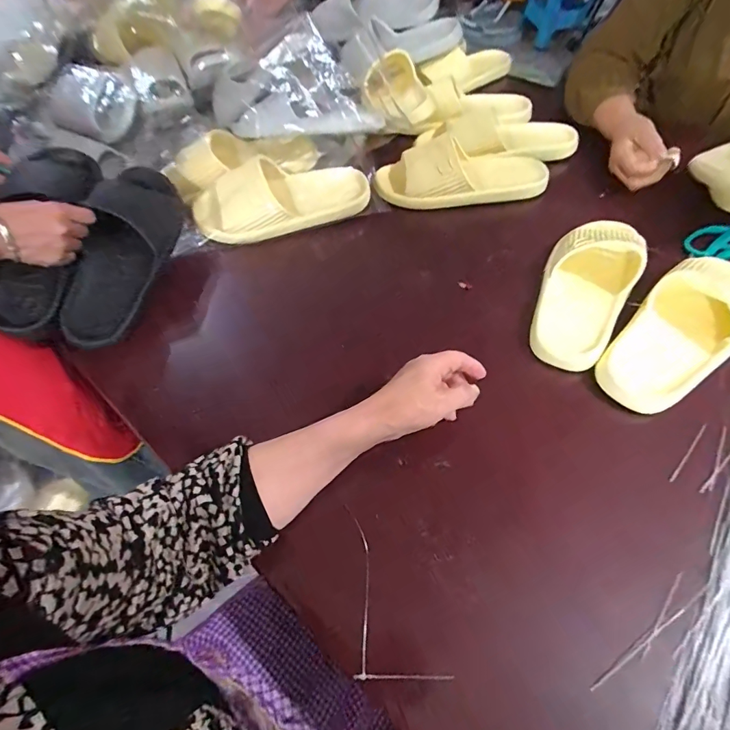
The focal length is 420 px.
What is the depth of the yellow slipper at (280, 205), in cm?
62.6
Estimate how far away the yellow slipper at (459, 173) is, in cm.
65.0
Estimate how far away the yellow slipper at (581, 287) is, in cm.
49.9
